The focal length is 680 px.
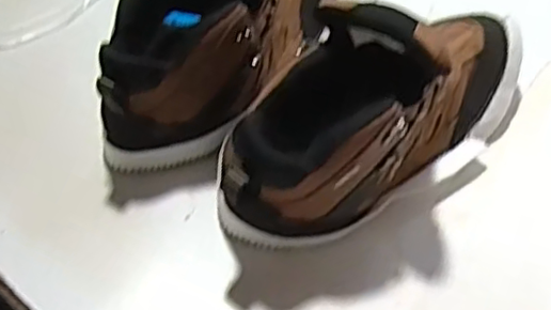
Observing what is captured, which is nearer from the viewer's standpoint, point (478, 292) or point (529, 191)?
point (478, 292)

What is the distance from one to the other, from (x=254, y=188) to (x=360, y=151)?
0.240ft

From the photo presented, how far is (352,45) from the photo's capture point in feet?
1.47

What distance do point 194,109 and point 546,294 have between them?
282 millimetres

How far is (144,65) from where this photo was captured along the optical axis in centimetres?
46.2

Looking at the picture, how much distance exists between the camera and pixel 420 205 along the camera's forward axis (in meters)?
0.54

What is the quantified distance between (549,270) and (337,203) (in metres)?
0.17

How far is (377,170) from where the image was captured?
1.547 feet

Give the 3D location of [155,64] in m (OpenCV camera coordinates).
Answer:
(-0.084, -0.063, 0.464)

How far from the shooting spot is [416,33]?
1.354 ft

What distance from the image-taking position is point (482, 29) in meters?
0.56

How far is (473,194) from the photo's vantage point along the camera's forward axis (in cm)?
56.3

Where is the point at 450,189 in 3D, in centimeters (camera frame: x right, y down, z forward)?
(13.6, 2.7, 56.0)

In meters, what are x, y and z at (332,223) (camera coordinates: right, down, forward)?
(0.038, 0.047, 0.482)

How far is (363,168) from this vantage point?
445mm

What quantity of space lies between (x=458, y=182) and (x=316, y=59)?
18.8cm

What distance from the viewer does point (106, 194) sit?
0.53 metres

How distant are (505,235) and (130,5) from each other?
332mm

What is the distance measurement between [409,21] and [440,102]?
0.12 metres
